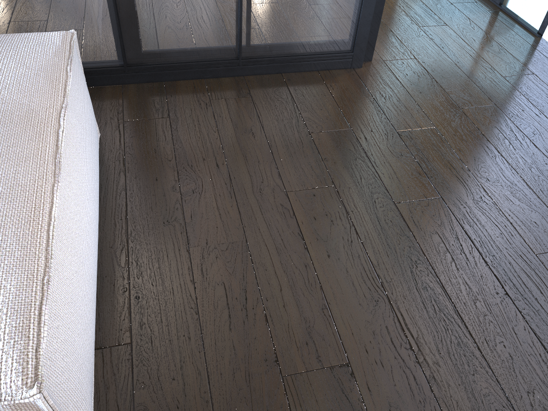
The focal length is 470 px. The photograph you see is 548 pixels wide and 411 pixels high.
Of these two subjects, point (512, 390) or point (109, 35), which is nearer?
point (512, 390)

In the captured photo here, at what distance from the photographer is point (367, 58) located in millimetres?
1956

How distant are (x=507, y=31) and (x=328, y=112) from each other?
119cm

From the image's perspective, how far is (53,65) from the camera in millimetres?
1126

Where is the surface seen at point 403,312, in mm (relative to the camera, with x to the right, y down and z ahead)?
(305, 246, 1120)

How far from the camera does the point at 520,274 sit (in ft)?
4.01

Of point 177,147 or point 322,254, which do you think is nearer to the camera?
point 322,254

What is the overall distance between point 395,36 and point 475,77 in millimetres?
430

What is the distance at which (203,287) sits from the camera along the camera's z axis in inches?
44.7

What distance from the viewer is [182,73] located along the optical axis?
5.77ft

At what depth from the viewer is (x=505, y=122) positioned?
1711mm

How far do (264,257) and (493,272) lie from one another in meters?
0.59

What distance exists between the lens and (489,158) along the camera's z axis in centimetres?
156

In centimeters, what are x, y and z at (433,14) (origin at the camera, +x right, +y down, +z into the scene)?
(78, -96, 234)

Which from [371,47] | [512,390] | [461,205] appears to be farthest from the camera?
[371,47]

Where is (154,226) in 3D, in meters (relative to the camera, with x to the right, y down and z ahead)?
(-0.32, 0.05, 1.26)

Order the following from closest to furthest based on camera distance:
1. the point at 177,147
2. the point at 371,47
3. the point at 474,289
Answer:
the point at 474,289, the point at 177,147, the point at 371,47

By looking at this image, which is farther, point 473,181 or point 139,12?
point 139,12

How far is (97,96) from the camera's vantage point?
1669 millimetres

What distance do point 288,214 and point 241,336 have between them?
40cm

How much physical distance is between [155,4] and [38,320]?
1.23 metres

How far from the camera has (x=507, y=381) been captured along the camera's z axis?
1.01 metres

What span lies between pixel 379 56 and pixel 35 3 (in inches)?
51.2
